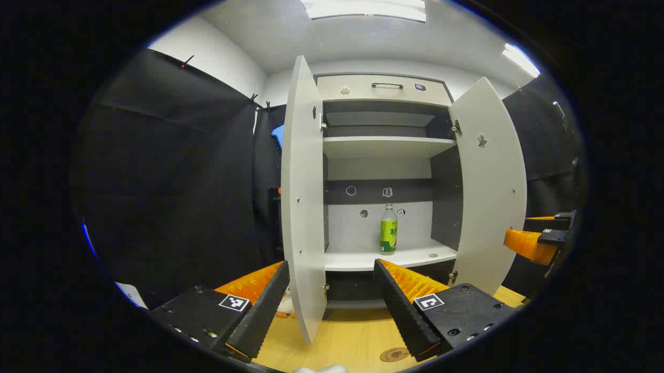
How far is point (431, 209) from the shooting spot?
0.59m

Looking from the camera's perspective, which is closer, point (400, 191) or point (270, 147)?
point (400, 191)

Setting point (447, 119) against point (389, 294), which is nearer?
point (389, 294)

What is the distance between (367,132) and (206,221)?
0.85 m

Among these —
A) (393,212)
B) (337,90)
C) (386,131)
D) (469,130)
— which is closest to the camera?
(469,130)

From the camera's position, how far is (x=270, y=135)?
0.93 metres

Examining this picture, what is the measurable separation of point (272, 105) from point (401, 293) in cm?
159.6

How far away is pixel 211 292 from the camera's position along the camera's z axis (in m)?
0.06

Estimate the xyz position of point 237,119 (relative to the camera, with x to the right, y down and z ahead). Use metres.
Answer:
(-0.556, -0.451, 0.813)

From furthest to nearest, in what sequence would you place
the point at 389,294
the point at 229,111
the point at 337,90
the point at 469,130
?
the point at 229,111
the point at 337,90
the point at 469,130
the point at 389,294

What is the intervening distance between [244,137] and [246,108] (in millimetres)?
232

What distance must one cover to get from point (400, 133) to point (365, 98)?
0.27 metres

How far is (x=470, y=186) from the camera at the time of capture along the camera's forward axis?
0.35m

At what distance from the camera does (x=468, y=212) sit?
358 millimetres

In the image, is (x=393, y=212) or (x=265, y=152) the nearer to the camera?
(x=393, y=212)

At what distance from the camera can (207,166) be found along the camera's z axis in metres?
0.65

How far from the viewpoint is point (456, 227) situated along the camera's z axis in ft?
1.40

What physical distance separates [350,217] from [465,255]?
428 millimetres

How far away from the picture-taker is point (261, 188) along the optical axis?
0.92 metres

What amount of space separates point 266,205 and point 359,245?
0.59 meters

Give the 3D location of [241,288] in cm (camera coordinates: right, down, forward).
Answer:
(-6.4, 8.1, 8.5)

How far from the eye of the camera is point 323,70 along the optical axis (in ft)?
3.91

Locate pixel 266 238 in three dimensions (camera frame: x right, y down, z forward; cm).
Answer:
(-38.6, 34.7, 90.5)
